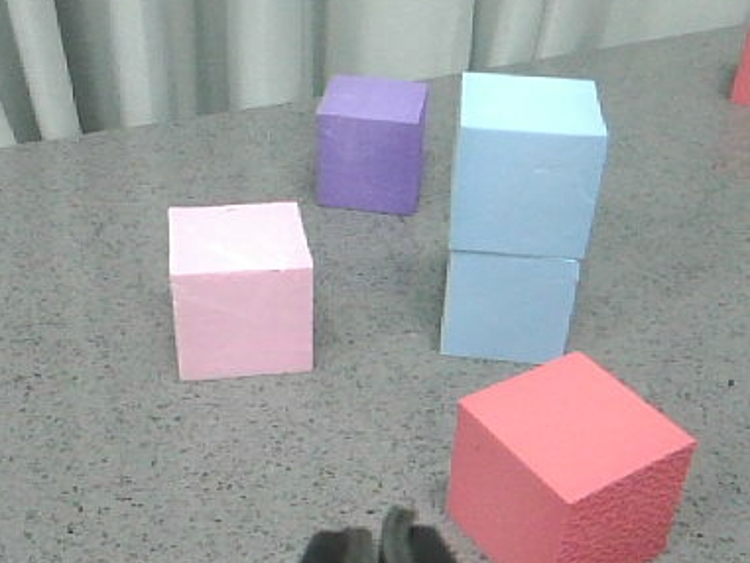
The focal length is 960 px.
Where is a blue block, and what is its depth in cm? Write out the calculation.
Location: (532, 144)
Opposite edges: (522, 255), (536, 78)
Apparent span = √((536 − 522)² + (255 − 78)²) = 178 px
Real span ≈ 8.0 cm
Depth = focal length × real span ÷ apparent span = 960 × 8.0 ÷ 178 = 43.1 cm
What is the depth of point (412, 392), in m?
0.450
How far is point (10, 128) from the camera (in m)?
0.641
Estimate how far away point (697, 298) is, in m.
0.523
